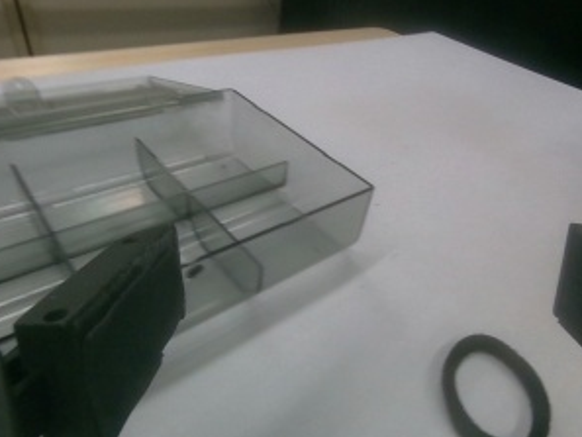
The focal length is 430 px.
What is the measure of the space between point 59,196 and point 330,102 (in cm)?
22.6

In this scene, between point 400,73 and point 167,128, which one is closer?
point 167,128

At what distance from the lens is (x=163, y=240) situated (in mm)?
86

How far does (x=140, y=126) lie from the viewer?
24.2 cm

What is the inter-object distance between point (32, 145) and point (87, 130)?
2.6 centimetres

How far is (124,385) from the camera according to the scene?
0.227ft

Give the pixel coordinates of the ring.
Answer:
(496, 392)

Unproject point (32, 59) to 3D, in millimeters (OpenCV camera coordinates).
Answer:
(-244, -151, 421)

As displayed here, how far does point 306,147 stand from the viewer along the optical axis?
22.2cm

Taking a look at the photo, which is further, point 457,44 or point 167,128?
point 457,44

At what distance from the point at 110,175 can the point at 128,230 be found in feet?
0.20

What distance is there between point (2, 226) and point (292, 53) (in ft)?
1.09

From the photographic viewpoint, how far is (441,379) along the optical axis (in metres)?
0.17

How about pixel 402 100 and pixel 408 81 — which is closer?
pixel 402 100

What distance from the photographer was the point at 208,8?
1488 mm

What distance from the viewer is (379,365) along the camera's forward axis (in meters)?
0.17

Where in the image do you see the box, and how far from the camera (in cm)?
(155, 206), 20.2 cm

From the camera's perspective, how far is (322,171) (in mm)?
219

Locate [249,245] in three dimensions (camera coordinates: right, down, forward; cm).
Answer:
(-1.5, 1.0, 16.0)
